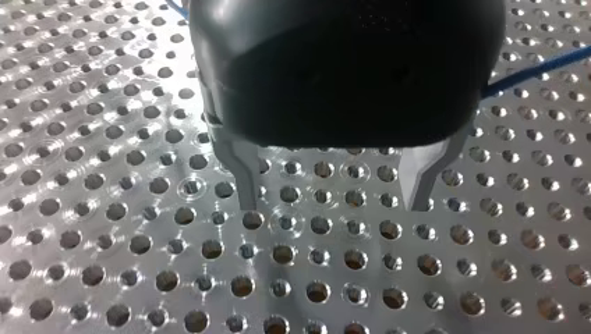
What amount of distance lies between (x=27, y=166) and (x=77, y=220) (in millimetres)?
41

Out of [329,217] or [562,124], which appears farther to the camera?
[562,124]

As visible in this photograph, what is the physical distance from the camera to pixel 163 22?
0.812 ft

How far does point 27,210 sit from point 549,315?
20.9 cm

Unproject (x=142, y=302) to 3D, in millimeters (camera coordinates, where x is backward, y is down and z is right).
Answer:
(-155, 45, -58)

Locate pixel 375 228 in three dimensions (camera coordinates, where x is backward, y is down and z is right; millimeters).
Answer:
(-173, 20, 31)

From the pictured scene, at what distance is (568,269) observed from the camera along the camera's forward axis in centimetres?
16.4

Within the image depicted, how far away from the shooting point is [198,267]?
0.163 m

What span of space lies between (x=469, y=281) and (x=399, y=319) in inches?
1.25

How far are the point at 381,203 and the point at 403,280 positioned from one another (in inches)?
1.34

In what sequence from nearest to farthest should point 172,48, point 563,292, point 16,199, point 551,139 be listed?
point 563,292
point 16,199
point 551,139
point 172,48

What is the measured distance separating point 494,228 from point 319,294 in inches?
3.01

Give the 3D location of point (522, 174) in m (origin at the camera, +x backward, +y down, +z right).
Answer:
(-0.189, -0.002, 0.099)

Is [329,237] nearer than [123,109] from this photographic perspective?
Yes

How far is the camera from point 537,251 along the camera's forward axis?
0.551 feet

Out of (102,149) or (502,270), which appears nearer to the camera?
(502,270)

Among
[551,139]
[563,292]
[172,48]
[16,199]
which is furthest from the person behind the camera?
[172,48]

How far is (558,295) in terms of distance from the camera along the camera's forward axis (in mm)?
158

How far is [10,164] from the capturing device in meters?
0.190

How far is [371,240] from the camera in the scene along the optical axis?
0.170m

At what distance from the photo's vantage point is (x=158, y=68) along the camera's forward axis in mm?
226

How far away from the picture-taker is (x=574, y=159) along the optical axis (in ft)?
0.641

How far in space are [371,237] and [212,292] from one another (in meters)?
0.065
